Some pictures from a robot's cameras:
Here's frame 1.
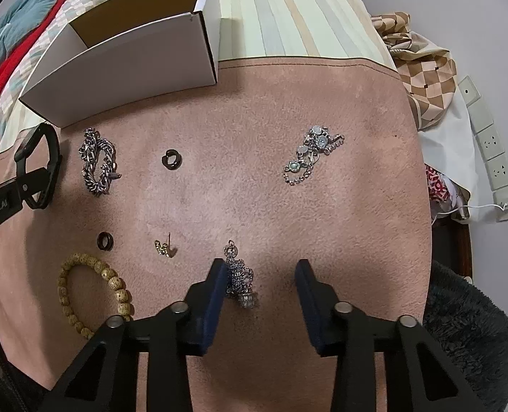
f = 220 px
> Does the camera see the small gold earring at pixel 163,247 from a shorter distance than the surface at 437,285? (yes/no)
yes
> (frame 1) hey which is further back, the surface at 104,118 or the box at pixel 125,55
the surface at 104,118
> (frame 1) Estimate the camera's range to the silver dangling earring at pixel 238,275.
about 12.6 cm
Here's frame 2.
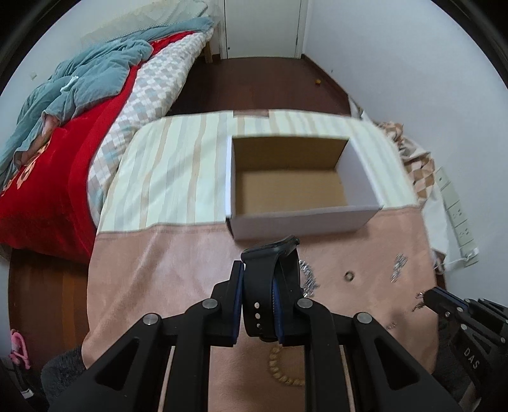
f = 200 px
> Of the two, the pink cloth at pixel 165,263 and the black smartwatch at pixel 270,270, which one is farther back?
the pink cloth
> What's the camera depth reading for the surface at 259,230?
about 22.3 cm
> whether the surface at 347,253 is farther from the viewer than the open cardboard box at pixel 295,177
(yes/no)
no
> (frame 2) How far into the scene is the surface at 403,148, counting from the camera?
about 59.8 cm
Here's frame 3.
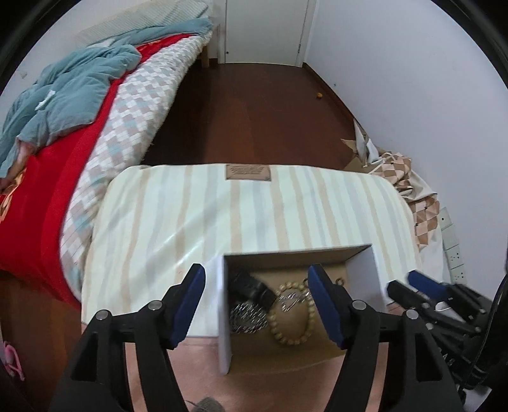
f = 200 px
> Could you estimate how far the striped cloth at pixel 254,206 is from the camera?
about 29.1 cm
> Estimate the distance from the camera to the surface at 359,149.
about 74.1 cm
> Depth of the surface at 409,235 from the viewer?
about 28.8 cm
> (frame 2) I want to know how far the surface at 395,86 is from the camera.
about 67.7 cm
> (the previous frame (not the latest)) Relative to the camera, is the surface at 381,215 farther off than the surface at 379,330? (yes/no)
yes
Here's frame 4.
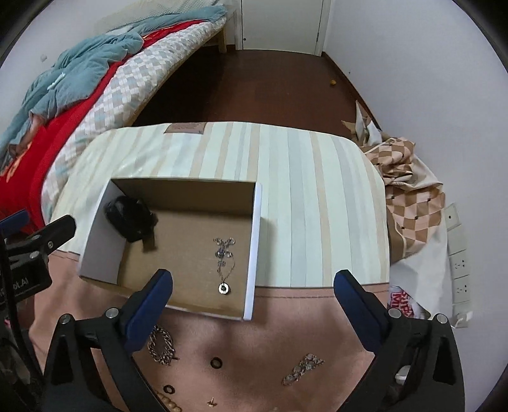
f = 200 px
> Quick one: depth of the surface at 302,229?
about 23.3 cm
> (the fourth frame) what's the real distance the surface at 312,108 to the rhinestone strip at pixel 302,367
about 126.4 cm
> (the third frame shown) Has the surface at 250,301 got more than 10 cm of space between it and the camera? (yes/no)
yes
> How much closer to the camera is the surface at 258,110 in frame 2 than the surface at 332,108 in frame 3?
91.4 cm
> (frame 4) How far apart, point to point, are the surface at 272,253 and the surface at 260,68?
about 167.9 cm
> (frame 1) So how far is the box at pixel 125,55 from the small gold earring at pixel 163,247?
about 13.3 cm
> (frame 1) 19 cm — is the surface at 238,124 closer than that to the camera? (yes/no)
yes
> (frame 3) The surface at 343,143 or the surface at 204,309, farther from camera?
the surface at 343,143
